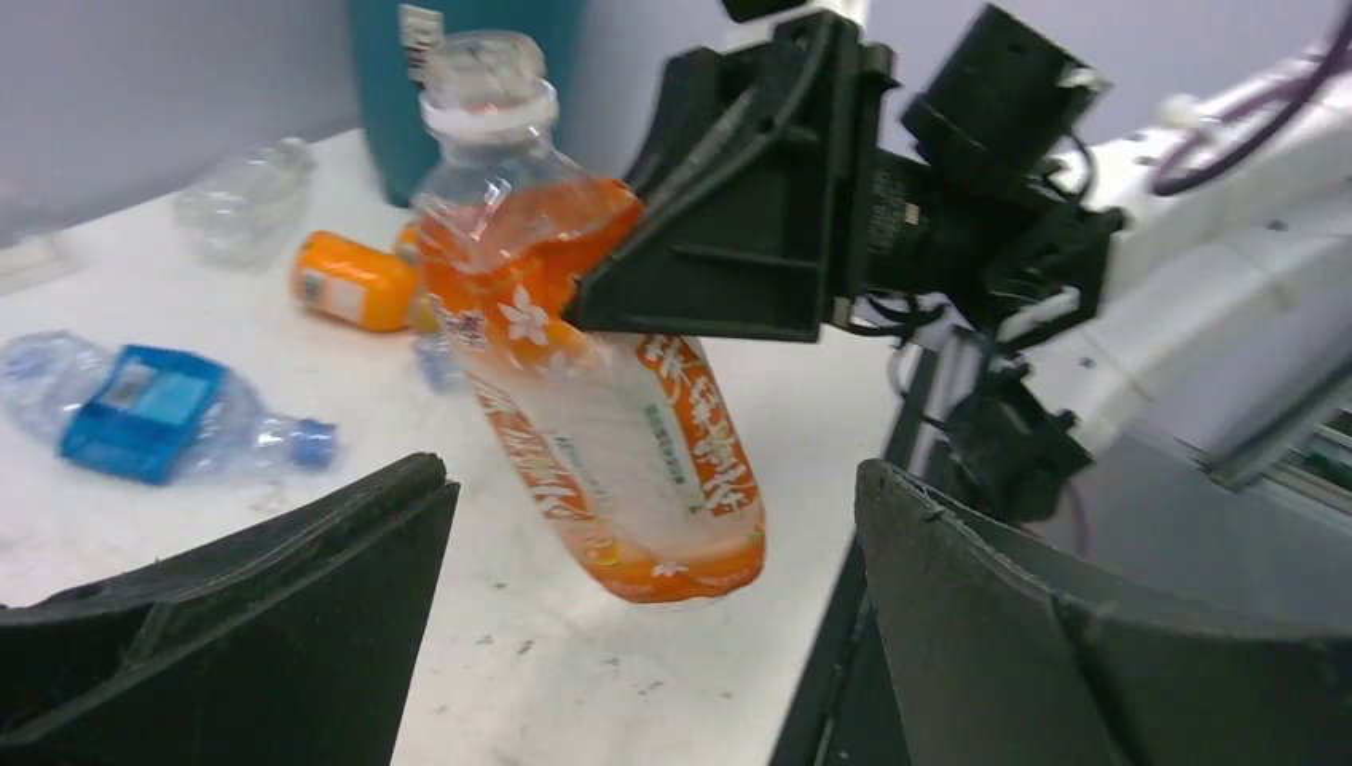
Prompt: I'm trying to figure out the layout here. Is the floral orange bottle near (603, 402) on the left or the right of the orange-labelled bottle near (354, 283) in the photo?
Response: right

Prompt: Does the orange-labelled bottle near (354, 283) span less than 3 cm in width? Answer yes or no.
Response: no

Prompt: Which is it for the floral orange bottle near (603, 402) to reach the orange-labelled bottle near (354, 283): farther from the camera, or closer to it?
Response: farther

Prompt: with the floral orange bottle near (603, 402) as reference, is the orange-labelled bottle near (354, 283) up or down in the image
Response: up

